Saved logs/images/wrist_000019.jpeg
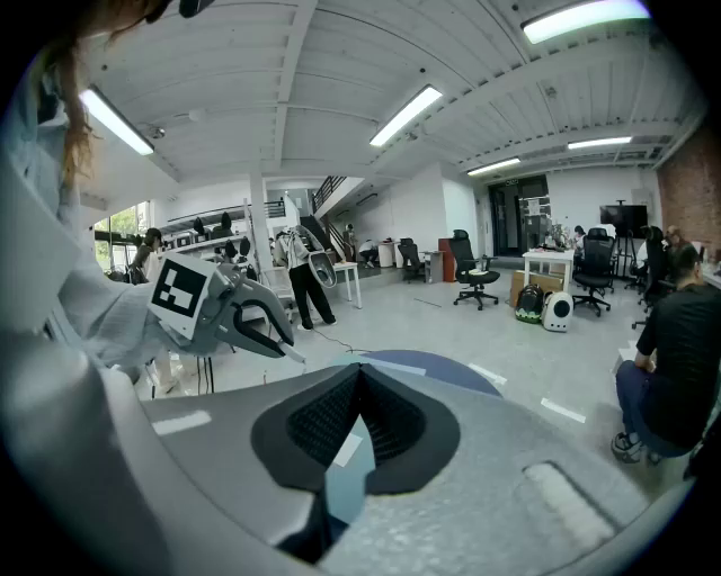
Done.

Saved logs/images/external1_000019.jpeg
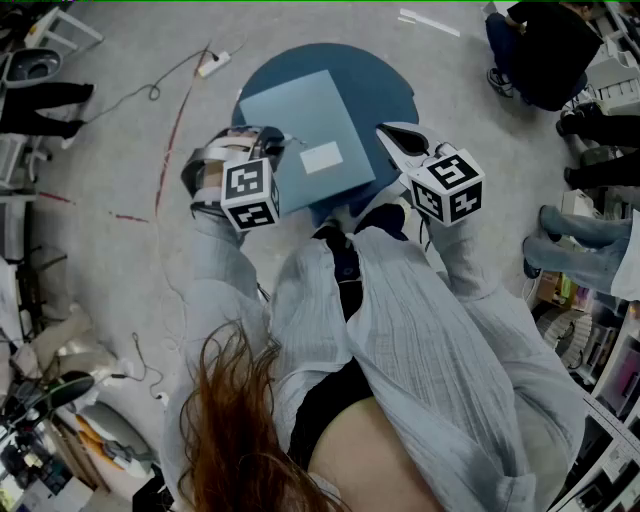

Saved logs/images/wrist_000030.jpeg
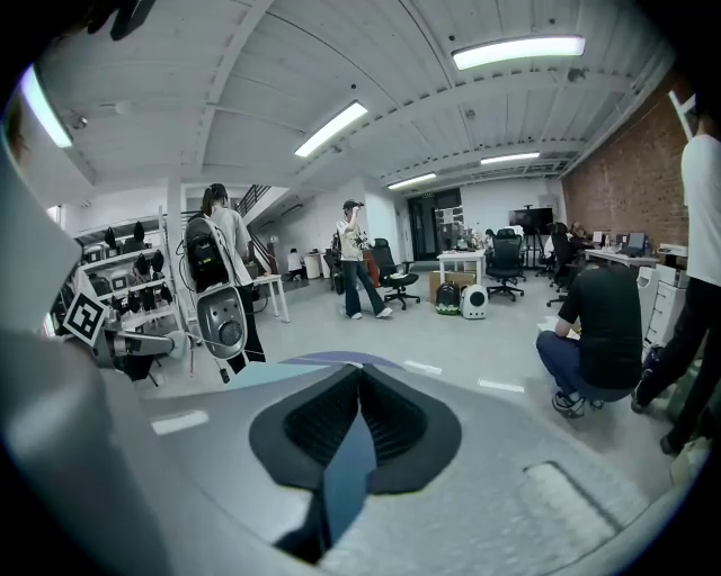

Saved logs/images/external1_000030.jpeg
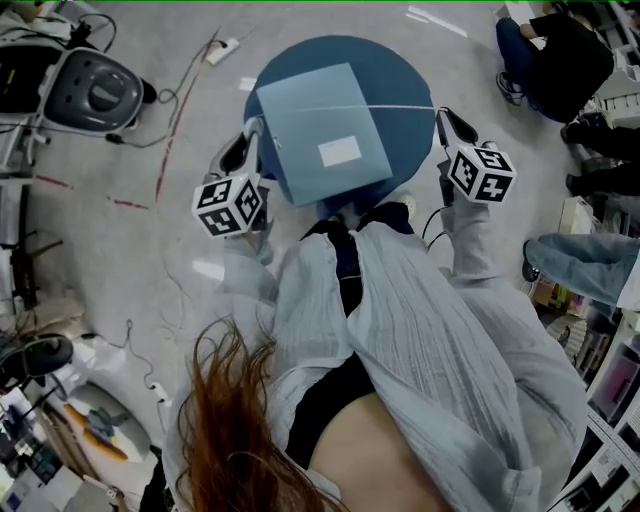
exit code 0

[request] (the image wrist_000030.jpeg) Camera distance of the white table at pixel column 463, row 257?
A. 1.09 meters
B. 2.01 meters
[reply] B
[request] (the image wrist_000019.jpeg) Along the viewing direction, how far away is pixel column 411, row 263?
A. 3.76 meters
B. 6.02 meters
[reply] A
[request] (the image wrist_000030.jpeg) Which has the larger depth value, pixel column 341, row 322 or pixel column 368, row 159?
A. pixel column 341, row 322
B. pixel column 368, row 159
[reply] B
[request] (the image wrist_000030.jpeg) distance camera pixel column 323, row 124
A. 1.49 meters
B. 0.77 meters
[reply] A
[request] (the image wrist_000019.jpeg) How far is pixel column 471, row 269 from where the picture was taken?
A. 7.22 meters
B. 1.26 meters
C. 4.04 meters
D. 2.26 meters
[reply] D
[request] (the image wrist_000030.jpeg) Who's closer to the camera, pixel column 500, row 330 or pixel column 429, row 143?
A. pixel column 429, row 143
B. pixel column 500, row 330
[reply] B
